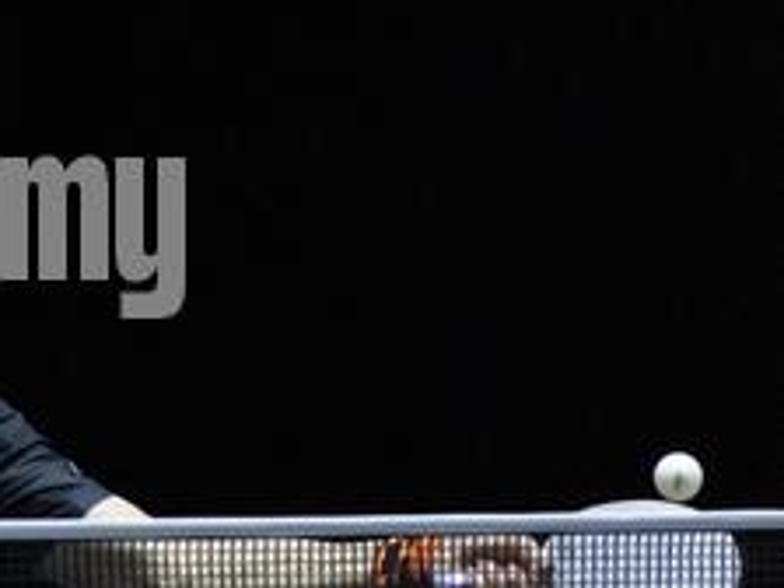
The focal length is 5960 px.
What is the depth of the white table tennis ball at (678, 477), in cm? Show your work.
Edge pixels: (679, 451), (679, 504)
Real span ≈ 7.0 cm
Apparent span = 504 - 451 = 53 px
Depth = focal length × real span / apparent span = 5960 × 7.0 / 53 = 787.2 cm
